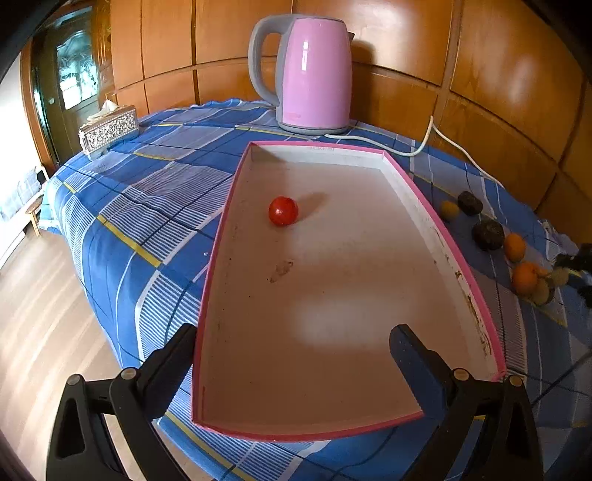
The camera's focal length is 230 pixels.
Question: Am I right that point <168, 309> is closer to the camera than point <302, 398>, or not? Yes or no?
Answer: no

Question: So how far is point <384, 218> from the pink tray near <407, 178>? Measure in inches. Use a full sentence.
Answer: The Euclidean distance from point <384, 218> to the pink tray near <407, 178> measures 2.6 in.

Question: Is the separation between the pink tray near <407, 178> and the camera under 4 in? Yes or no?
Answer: no

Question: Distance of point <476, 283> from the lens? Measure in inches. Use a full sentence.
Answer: From where the picture was taken, point <476, 283> is about 5.2 in away.

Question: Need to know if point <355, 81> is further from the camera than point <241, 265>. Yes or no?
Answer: yes

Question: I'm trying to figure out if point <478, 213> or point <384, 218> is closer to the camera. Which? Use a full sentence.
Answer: When point <478, 213> and point <384, 218> are compared by distance to the camera, the closer is point <384, 218>.

